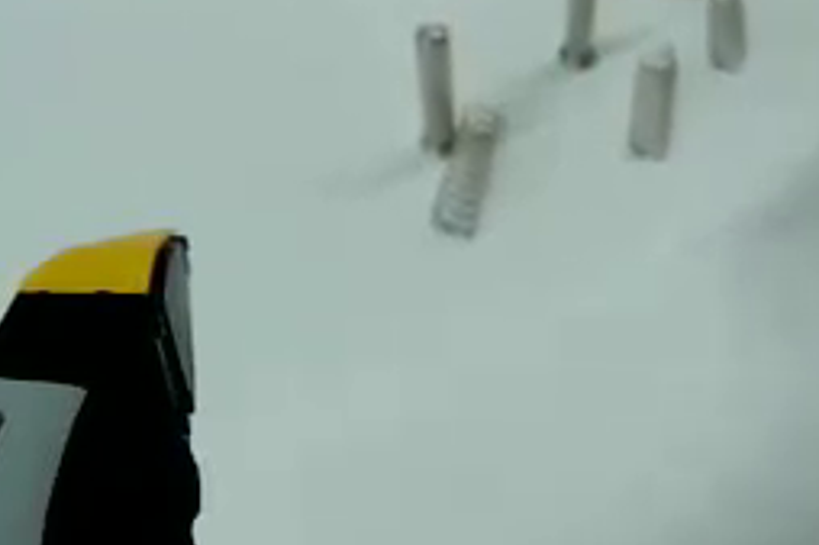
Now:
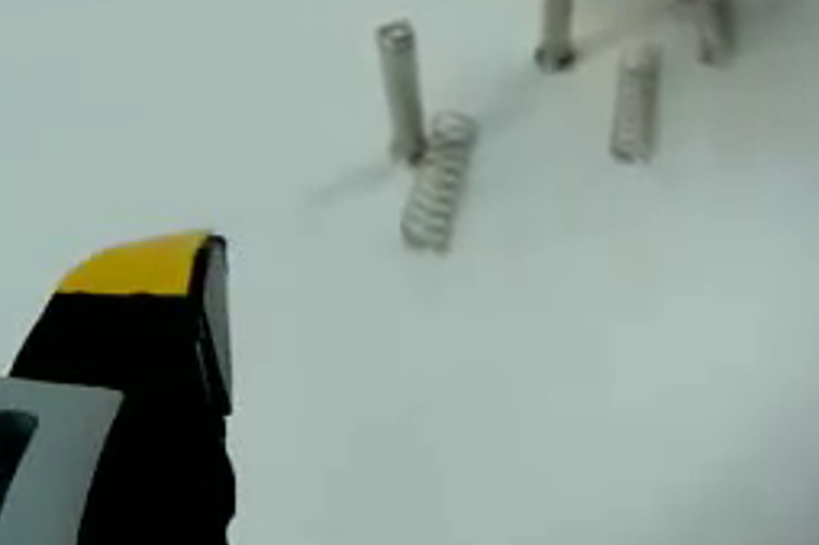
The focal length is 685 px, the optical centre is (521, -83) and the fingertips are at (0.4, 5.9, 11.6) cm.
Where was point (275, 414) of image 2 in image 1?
[300, 398]
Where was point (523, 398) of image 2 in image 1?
[542, 378]
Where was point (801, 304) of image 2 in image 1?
out of view
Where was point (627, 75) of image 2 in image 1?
[645, 74]
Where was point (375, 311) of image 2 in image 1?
[404, 295]
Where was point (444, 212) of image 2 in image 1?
[472, 203]
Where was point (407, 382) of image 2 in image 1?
[433, 363]
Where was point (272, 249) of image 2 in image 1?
[299, 239]
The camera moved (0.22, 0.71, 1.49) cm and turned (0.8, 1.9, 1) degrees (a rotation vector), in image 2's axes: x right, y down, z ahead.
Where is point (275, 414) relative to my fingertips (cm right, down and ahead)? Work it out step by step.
Match in image 1: (300, 398)
Lens distortion: too large to triangulate
Estimated depth ≈ 14.6 cm
Right of the camera ≈ -6.9 cm
Down from the camera ≈ 14.0 cm
Offset = (right, down, depth) - fingertips = (-6.9, 14.0, 14.6) - (0.4, 5.9, 11.6) = (-7.3, 8.1, 3.0) cm
Is that point where the fingertips would close? no
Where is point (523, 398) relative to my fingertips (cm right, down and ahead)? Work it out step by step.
Match in image 1: (542, 378)
Lens distortion: too large to triangulate
Estimated depth ≈ 15.7 cm
Right of the camera ≈ 0.1 cm
Down from the camera ≈ 13.4 cm
Offset = (right, down, depth) - fingertips = (0.1, 13.4, 15.7) - (0.4, 5.9, 11.6) = (-0.3, 7.5, 4.1) cm
Is that point where the fingertips would close? no
